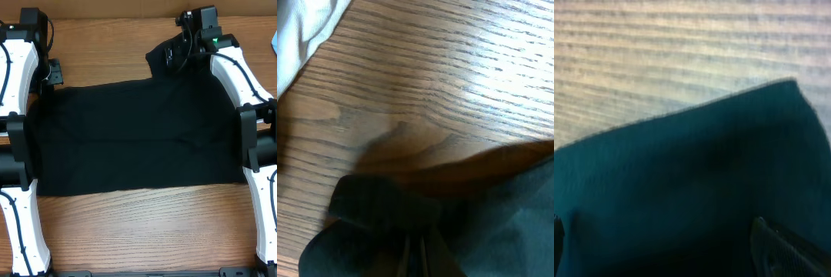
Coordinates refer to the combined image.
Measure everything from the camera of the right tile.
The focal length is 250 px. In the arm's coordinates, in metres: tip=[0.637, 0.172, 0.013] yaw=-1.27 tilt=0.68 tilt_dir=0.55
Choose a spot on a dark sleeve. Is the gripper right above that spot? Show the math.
Dark sleeve: at (682, 169)
Spot straight below the gripper: (661, 225)
Gap right in the picture ≈ 0.009 m
Gap up in the picture ≈ 0.023 m
Picture right, in the arm's axes = (cos(yaw), sin(yaw)) = (cos(-1.27), sin(-1.27)) = (0.296, -0.955)
Picture up, in the arm's axes = (-sin(yaw), cos(yaw)) = (0.955, 0.296)
Move = gap right · picture right + gap up · picture up = 0.009 · (0.296, -0.955) + 0.023 · (0.955, 0.296) = (0.025, -0.002) m
Target = tip + move = (0.637, 0.172) + (0.025, -0.002) = (0.662, 0.170) m
Length of the move = √(0.025² + (-0.002)²) = 0.025 m
Lined up (within 0.02 m)? 0.025 ≥ 0.02, so no
